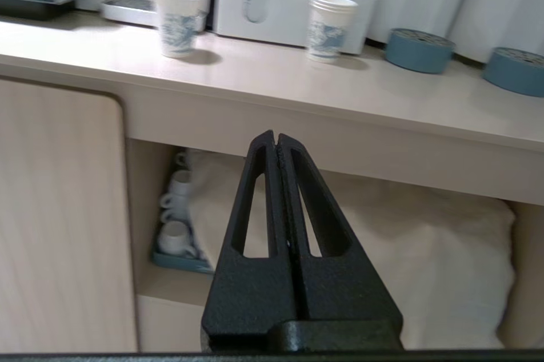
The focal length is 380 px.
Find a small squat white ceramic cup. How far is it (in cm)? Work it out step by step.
Location: (173, 240)
Edge pixels: (176, 255), (179, 221)
Apparent size = sqrt((179 - 176)^2 + (255 - 221)^2) = 34 px
Physical size ≈ 7.5 cm
Distance from the camera = focal length * physical size / apparent size = 380 * 7.5 / 34 = 83.8 cm
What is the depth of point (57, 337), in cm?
88.5
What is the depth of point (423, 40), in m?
0.711
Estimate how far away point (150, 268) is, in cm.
83.9
